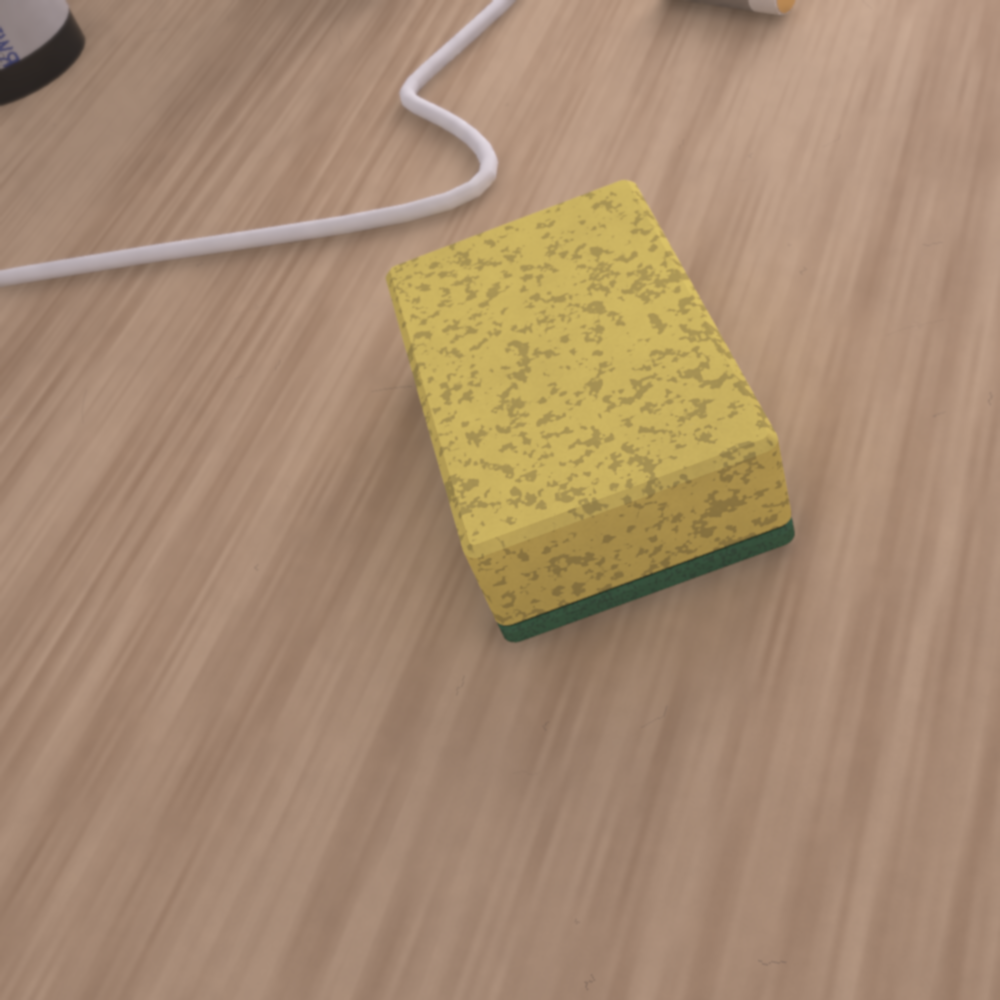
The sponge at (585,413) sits 30.2 cm from the camera.
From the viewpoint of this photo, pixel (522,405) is 31.0 cm away.
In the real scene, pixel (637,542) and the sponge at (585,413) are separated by 3.2 cm, point to point.
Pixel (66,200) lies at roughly 50.1 cm from the camera.
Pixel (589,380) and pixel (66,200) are 27.6 cm apart.
